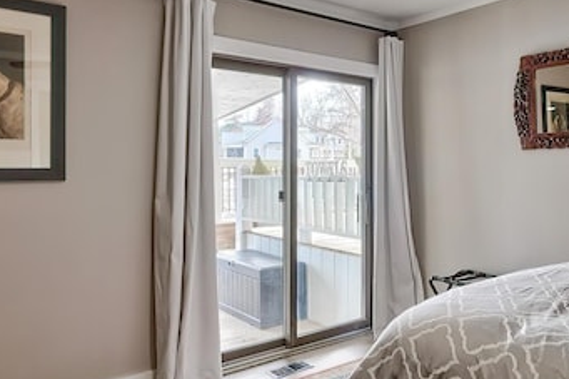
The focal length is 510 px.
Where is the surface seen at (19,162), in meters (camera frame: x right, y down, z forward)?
(-1.26, -0.14, 2.59)

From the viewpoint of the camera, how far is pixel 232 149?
344cm

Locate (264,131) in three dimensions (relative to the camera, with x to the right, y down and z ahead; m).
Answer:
(-0.13, -0.41, 3.54)

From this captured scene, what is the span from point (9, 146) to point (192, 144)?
0.88 meters

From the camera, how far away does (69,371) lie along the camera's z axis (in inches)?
109

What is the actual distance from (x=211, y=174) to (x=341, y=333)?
1.69 m

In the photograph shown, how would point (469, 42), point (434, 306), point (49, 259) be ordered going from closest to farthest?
1. point (434, 306)
2. point (49, 259)
3. point (469, 42)

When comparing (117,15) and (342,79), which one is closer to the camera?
(117,15)

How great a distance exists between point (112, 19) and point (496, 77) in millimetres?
2420

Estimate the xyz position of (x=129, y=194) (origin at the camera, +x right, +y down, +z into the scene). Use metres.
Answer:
(-0.84, 0.02, 2.92)

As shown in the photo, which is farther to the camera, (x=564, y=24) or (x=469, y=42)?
(x=469, y=42)

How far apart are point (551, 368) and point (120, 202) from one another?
7.62 ft

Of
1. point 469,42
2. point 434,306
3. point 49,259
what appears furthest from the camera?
point 469,42

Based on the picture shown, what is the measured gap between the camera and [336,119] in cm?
385

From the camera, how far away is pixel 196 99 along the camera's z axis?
2.95m

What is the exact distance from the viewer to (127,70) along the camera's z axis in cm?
288

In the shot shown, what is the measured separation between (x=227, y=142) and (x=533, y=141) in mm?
1980

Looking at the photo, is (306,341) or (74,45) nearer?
(74,45)

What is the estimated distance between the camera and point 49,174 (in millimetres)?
2672

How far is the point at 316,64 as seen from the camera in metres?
3.57

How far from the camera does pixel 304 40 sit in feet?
11.6

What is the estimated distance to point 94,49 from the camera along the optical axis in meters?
2.78

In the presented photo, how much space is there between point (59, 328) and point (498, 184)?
274 centimetres
